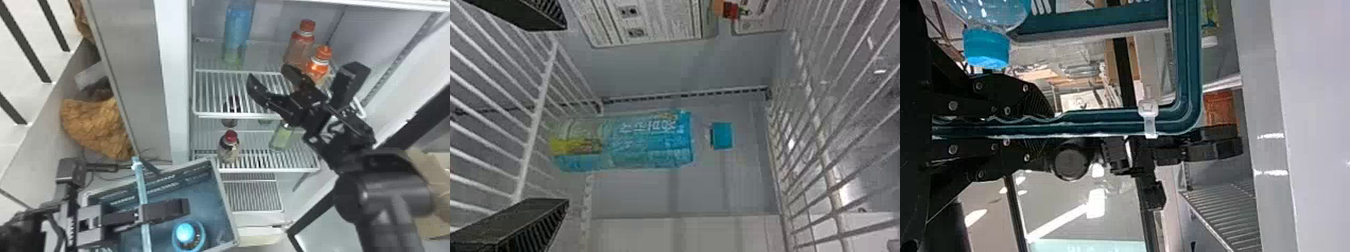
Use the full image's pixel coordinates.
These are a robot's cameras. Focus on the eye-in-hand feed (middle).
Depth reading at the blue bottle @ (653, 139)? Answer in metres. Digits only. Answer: 0.306
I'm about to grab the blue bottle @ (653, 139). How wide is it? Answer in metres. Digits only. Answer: 0.063
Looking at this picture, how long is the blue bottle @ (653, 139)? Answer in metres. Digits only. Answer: 0.158
